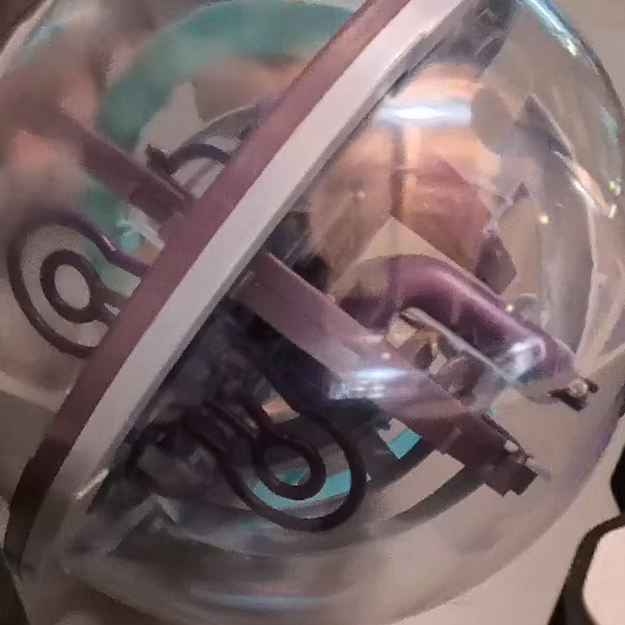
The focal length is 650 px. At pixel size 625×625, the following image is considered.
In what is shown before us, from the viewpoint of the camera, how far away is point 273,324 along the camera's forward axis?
0.273 ft

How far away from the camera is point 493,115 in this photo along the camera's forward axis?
0.317 feet

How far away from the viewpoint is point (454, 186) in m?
0.09

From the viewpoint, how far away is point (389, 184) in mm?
88

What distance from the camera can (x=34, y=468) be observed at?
0.273 ft

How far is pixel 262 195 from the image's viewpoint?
0.250ft
